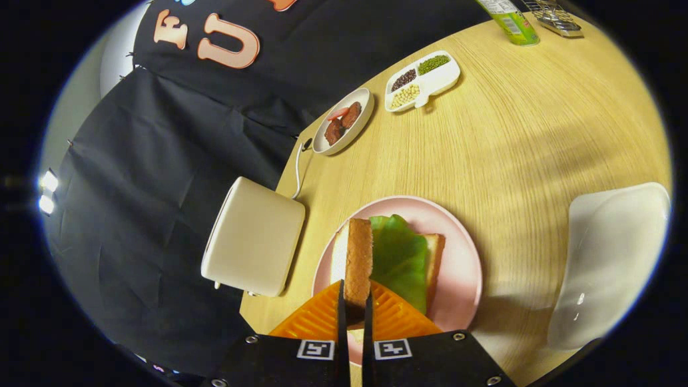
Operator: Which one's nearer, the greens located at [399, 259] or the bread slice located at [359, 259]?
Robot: the bread slice
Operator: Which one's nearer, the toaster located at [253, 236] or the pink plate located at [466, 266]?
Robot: the pink plate
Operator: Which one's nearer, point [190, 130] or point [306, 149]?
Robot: point [306, 149]
